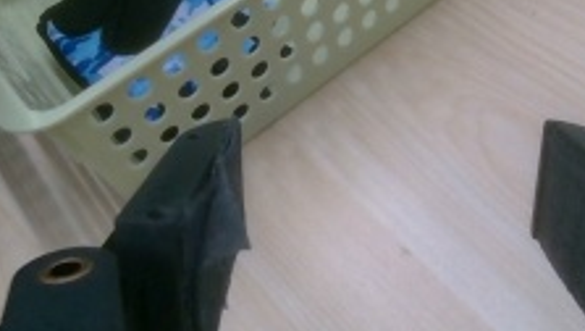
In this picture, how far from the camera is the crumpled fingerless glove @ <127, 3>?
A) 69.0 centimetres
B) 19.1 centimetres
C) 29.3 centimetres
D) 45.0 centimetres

C) 29.3 centimetres

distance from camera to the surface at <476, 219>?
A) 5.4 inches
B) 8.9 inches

B) 8.9 inches

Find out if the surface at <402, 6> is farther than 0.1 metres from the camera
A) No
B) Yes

B) Yes

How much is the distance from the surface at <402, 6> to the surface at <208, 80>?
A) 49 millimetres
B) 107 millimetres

B) 107 millimetres

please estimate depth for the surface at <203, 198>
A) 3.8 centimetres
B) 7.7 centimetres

B) 7.7 centimetres

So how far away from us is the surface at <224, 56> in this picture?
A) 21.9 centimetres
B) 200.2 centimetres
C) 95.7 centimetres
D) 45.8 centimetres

A) 21.9 centimetres

